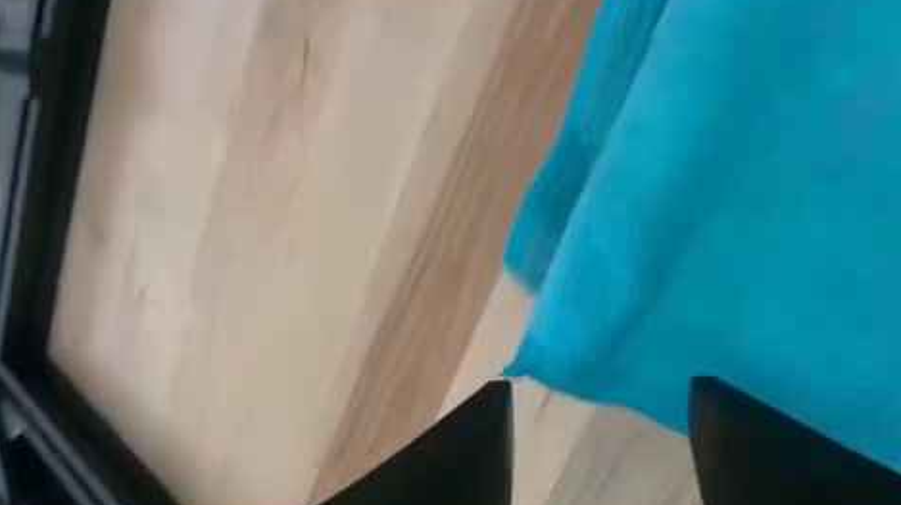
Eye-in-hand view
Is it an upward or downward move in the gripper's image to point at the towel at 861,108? Up.
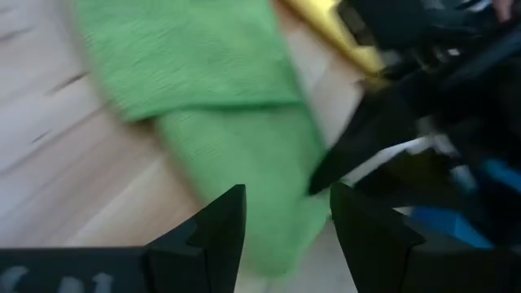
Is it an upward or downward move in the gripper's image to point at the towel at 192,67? Up.
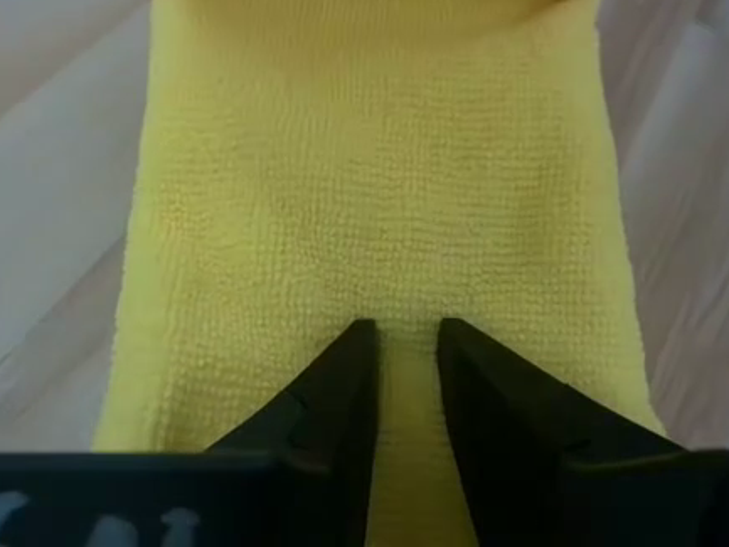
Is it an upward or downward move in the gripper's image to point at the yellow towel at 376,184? Up.
